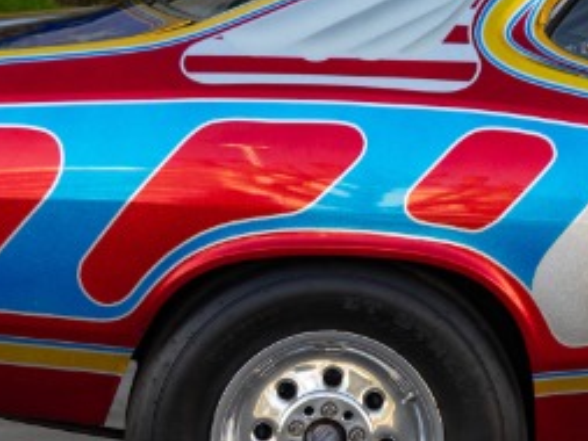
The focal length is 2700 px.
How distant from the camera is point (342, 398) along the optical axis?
18.1 ft

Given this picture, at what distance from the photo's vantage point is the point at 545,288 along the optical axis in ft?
17.6

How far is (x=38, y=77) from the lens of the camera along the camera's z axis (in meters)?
5.52

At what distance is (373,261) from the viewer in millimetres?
5462

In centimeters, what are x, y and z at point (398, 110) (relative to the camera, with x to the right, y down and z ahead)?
(21, -22, 540)

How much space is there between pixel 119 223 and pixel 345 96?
1.70ft

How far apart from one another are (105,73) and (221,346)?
2.00 feet

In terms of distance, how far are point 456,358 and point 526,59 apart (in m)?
0.62

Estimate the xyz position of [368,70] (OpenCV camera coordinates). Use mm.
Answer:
(151, -303, 5472)

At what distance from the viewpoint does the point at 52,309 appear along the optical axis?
5441 mm

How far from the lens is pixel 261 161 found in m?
5.38

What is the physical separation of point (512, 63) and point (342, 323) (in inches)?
24.7

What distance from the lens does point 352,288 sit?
17.8 ft

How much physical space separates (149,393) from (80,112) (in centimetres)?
58

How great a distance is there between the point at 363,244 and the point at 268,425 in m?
0.45

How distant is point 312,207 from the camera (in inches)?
211

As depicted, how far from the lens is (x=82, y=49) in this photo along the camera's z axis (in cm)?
558

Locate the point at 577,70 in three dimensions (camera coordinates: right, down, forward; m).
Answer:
(0.57, -0.30, 5.48)
